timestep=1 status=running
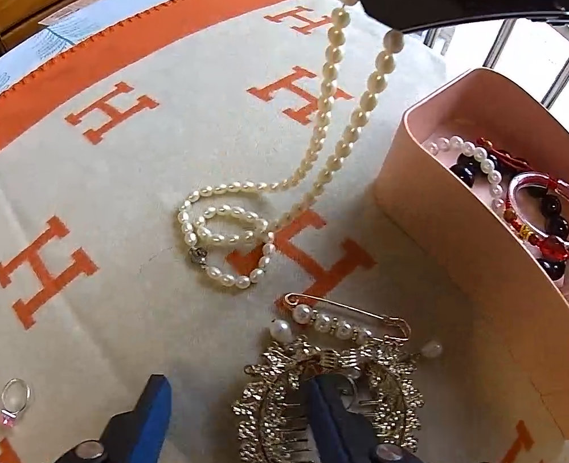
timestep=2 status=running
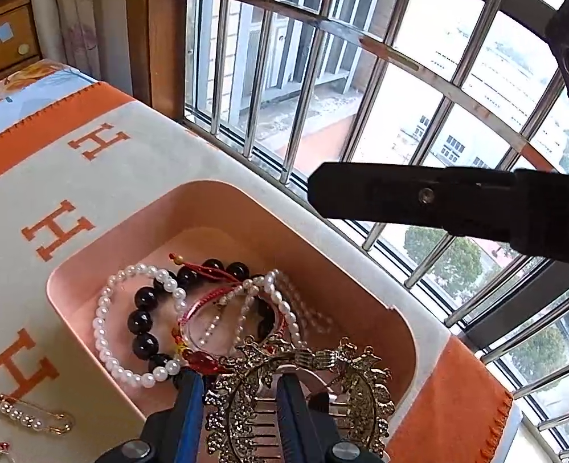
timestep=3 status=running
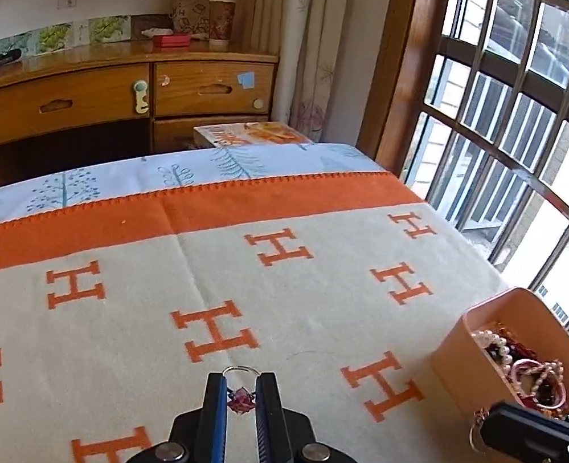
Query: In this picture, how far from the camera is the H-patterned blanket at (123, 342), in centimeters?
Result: 20.0
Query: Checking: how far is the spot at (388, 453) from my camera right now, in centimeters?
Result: 17.2
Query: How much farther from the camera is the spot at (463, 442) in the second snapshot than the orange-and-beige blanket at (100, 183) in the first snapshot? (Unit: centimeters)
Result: 2.5
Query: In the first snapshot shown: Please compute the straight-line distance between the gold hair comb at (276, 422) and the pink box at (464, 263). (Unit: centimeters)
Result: 10.3
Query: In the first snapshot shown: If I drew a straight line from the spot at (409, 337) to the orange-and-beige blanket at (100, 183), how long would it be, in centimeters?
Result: 16.3
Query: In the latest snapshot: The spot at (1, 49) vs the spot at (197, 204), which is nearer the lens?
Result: spot at (197, 204)
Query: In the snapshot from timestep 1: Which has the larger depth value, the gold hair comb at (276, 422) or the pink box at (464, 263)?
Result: pink box
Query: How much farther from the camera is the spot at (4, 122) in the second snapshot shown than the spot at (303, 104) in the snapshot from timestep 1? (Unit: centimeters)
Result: 10.1
